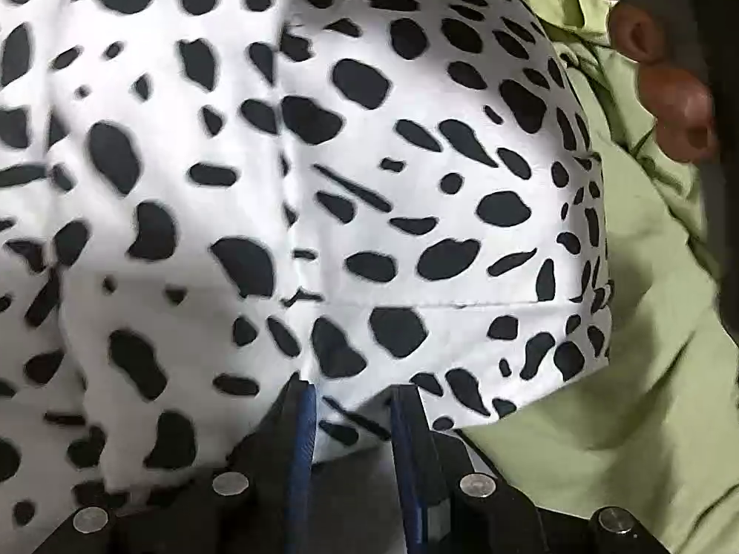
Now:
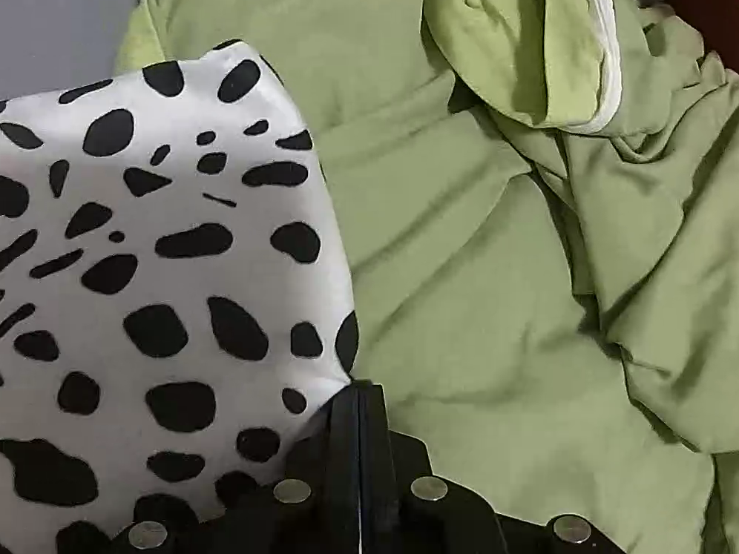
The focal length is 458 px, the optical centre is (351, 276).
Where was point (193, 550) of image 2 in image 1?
on the gripper
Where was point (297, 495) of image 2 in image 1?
on the gripper
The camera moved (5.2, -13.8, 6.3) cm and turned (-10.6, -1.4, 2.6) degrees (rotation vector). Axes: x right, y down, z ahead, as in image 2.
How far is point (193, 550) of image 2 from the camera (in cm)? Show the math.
In image 1: it moves with the camera, so can't triangulate
Depth by eye ~ 5.9 cm
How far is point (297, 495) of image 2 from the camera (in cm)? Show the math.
In image 1: it moves with the camera, so can't triangulate
Depth by eye ~ 7.2 cm
